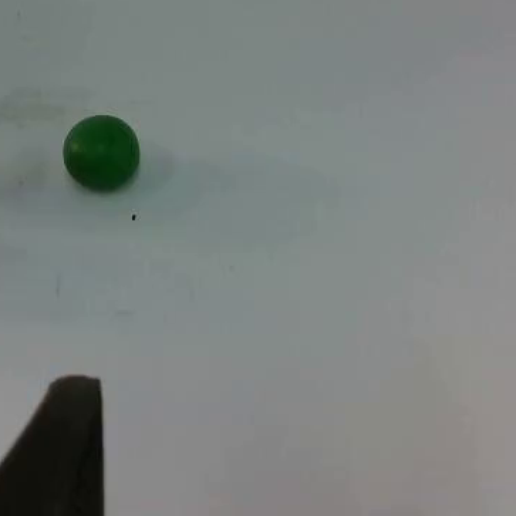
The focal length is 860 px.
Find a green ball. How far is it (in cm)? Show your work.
Pixel: (101, 152)
Opposite edges: (100, 115), (100, 191)
Apparent size = 191 - 115 = 76 px
Real size ≈ 4.3 cm
Depth = focal length · real size / apparent size = 860 · 4.3 / 76 = 48.7 cm
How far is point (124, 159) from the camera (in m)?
0.488
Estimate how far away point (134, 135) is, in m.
0.498
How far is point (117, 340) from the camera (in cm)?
44.4
